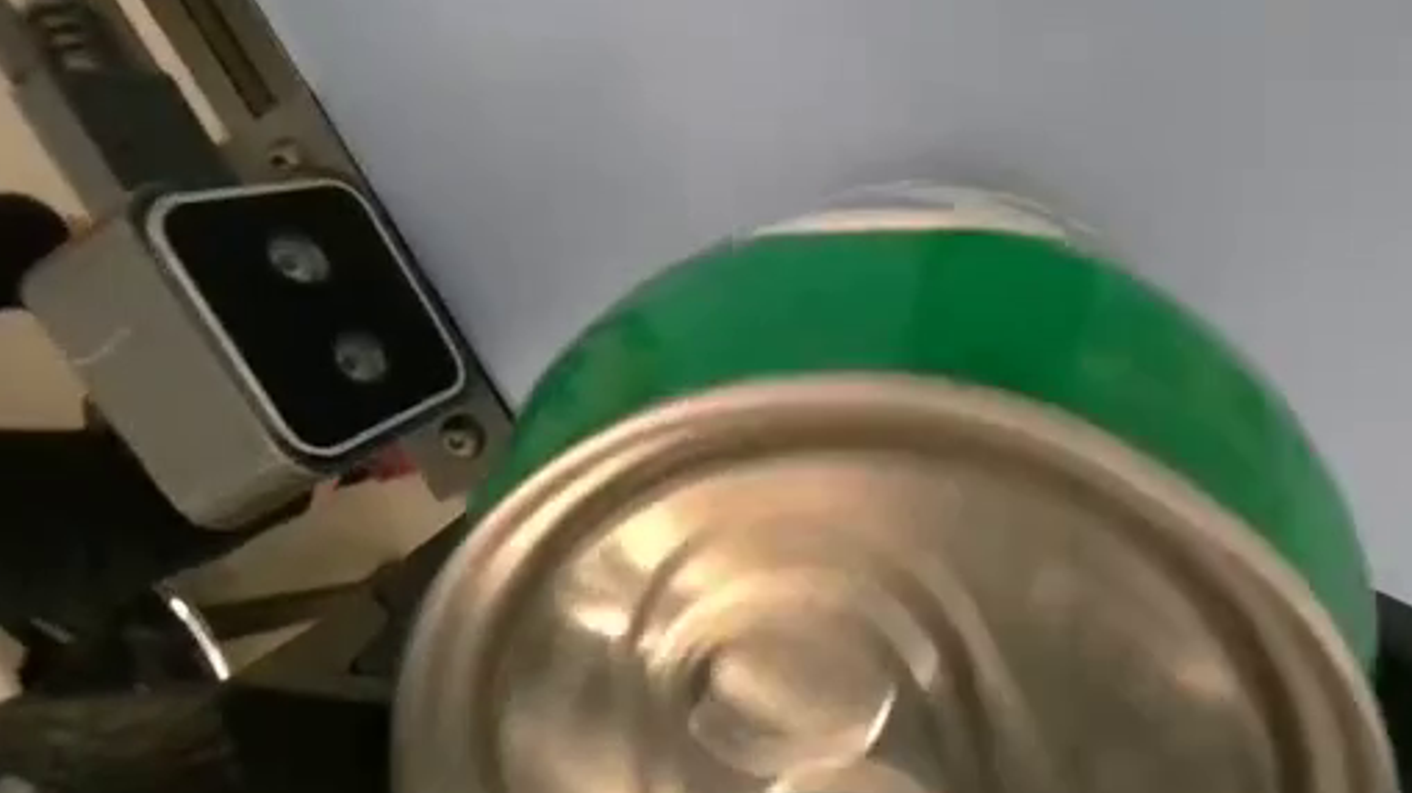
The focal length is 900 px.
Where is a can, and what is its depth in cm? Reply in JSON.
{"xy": [891, 628], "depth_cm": 6.3}
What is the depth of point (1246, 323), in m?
0.143
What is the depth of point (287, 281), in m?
0.134
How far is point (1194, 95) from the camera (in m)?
0.134
